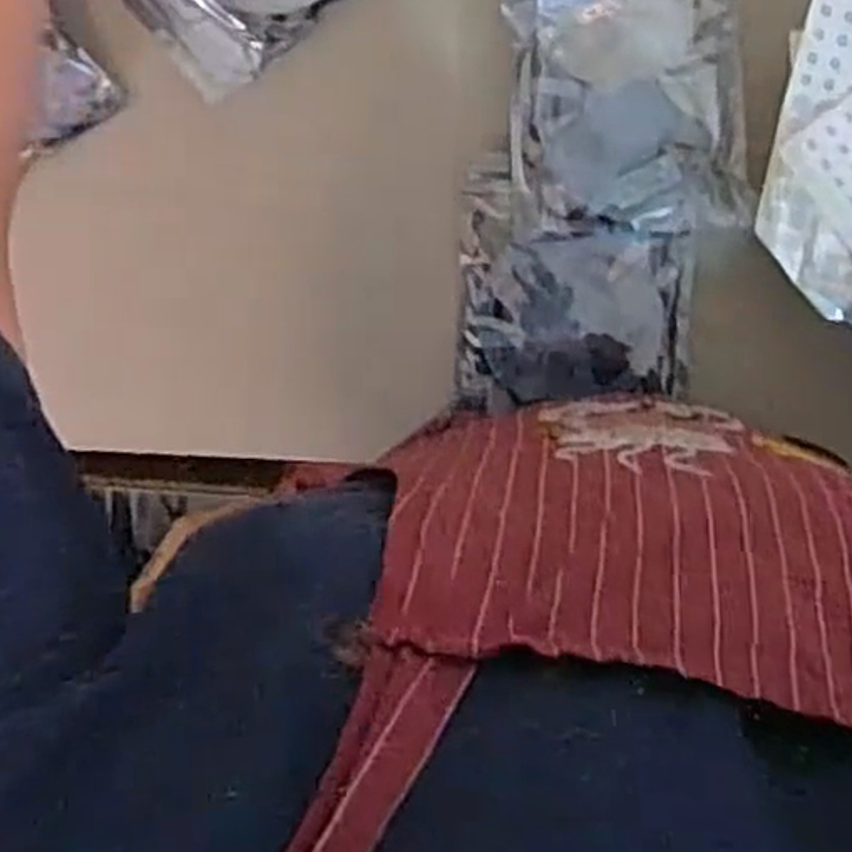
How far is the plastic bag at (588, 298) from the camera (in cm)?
57.9
